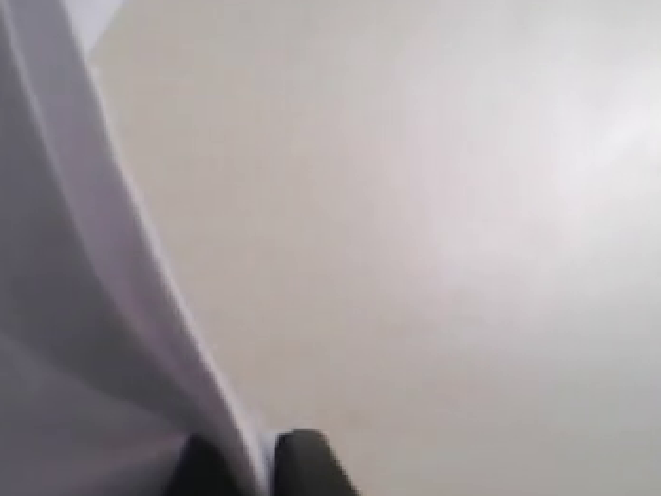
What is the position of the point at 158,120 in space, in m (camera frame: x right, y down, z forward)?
(-0.036, -0.027, 0.195)

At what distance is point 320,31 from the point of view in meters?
0.207

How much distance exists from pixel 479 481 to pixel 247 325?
0.322 feet

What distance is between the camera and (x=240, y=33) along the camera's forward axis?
19.7cm

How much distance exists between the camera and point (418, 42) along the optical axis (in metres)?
0.222

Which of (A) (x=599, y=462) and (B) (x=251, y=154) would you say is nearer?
(B) (x=251, y=154)

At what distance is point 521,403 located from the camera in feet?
0.918

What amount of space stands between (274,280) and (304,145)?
0.110 feet

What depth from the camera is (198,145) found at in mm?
201

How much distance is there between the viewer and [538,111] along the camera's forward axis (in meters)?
0.248

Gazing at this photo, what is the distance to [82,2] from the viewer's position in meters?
0.183

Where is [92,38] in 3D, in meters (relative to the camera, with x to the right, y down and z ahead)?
(-0.048, -0.042, 0.186)

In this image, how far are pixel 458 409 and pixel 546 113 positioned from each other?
8.5cm

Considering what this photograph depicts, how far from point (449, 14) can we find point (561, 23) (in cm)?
3.5

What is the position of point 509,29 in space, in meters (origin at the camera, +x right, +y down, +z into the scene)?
(0.044, -0.054, 0.234)

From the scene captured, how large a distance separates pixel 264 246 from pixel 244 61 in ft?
0.145

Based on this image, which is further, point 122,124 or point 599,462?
point 599,462

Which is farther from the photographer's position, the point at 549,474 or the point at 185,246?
the point at 549,474

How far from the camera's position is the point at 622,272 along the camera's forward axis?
0.284m

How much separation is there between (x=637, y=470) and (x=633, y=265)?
72 mm

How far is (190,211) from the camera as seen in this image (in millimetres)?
206
